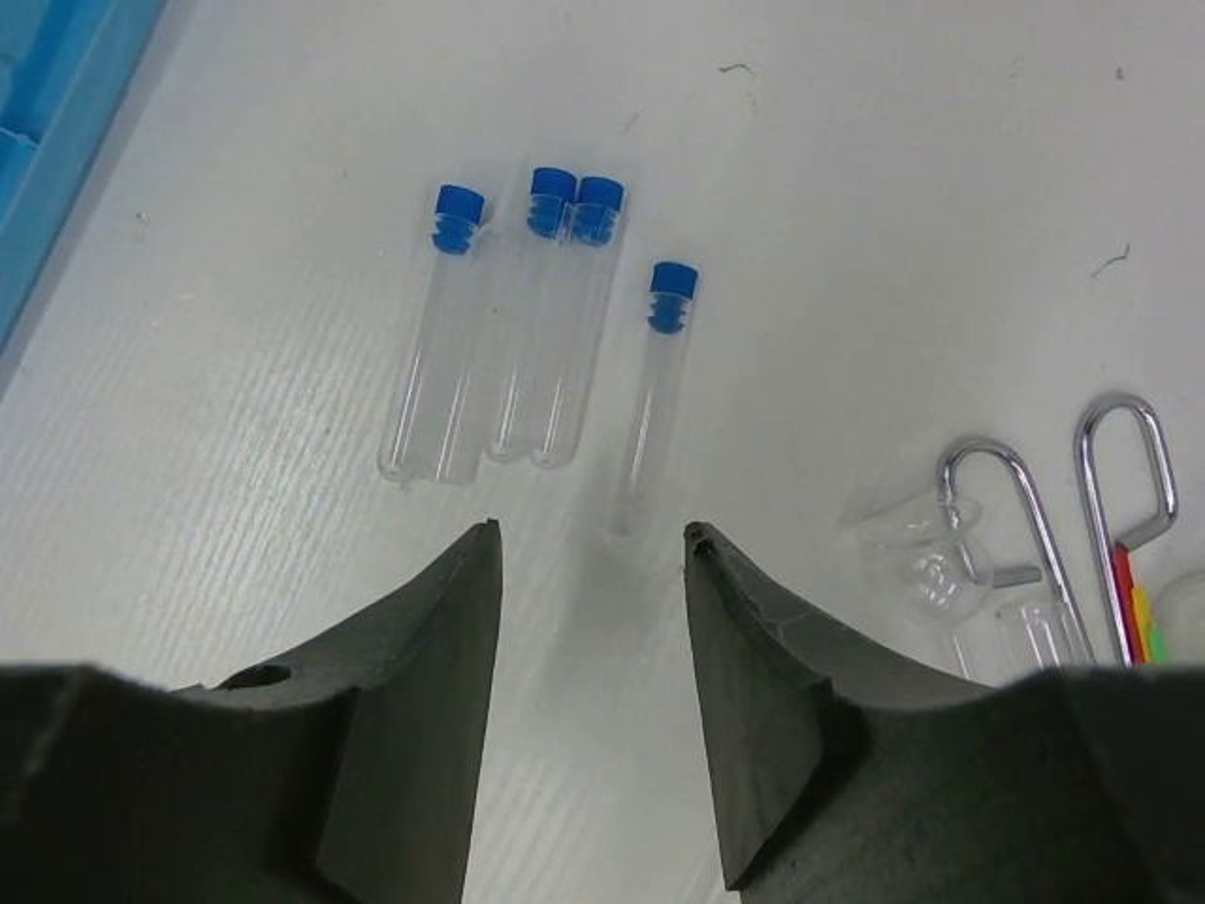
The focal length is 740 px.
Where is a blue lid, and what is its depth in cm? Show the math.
Pixel: (462, 202)
Opposite edges: (437, 196), (483, 209)
Size in pixels = sqrt((483 - 437)**2 + (209 - 196)**2) = 48 px
True size ~ 1.3 cm
Depth = focal length * true size / size in pixels = 740 * 1.3 / 48 = 20.0 cm
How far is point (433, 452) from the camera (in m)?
0.21
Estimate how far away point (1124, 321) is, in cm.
23.5
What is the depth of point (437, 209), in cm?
20.5
